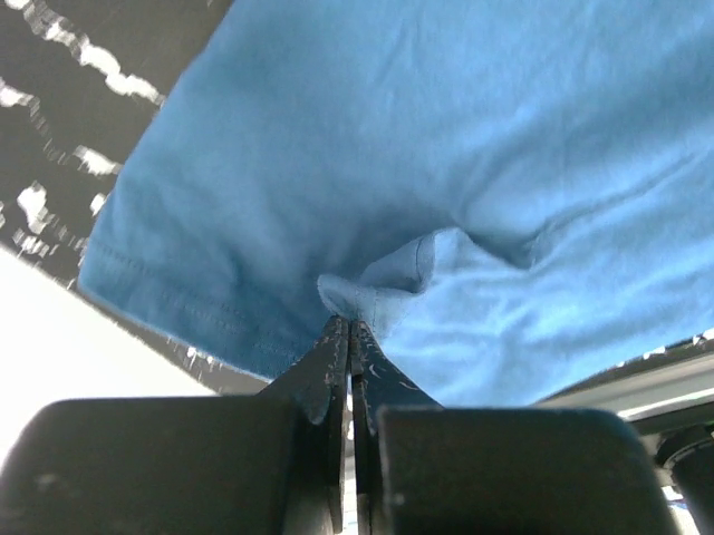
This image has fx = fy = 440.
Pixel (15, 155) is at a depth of 17.2 centimeters.
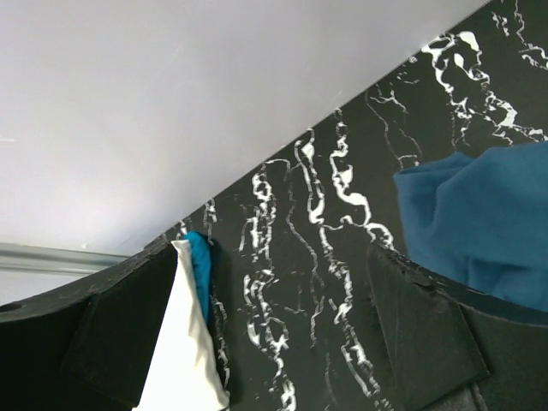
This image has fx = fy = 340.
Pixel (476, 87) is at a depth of 27.4 centimeters.
